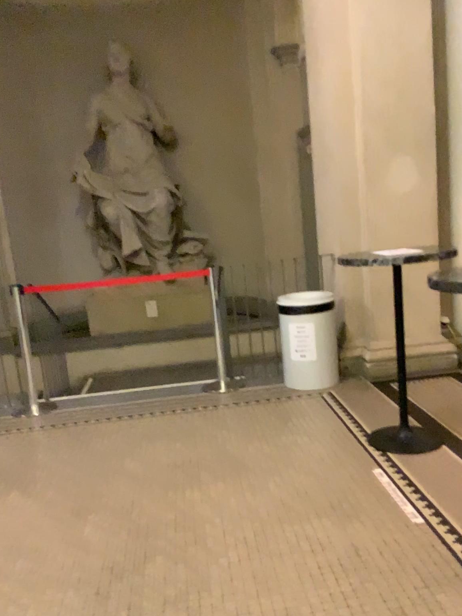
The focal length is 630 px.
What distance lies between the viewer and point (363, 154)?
4.86 metres

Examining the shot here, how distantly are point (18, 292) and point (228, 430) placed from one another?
2.03m

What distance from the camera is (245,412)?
4.56 m

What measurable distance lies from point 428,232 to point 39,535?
3576mm

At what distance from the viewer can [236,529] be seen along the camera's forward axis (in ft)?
9.38

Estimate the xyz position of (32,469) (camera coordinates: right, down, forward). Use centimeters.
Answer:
(-120, 98, 382)

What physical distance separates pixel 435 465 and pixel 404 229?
7.21ft

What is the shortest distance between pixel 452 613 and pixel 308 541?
0.71m

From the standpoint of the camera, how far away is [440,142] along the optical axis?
493 cm

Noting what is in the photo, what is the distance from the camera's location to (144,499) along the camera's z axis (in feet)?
10.7

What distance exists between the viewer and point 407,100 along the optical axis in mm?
4777

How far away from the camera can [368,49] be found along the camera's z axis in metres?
4.79

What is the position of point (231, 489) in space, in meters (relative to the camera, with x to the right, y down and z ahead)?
(0.00, 0.96, 3.28)

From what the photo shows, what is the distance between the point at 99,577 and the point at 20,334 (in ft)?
9.13

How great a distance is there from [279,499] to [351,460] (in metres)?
0.59

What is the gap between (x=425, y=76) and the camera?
187 inches

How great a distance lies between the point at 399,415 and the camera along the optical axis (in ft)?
12.6

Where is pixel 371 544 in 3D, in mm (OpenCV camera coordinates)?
(594, 996, 2619)
